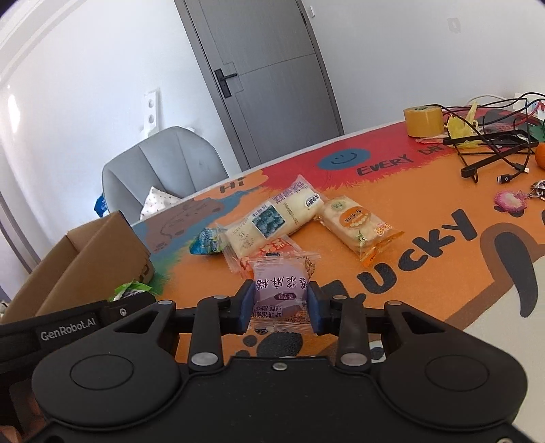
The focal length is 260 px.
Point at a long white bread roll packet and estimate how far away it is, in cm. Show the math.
Pixel: (292, 208)
Endpoints: (231, 248), (315, 190)
Apparent size = √((315 − 231)² + (248 − 190)²) = 102 px
True size ≈ 11.3 cm
Depth = focal length × true size / apparent size = 260 × 11.3 / 102 = 28.8 cm
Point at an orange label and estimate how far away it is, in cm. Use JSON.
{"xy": [354, 217], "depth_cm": 22.9}
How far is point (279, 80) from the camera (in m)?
1.633
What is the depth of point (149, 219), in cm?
49.7
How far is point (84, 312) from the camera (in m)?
0.085
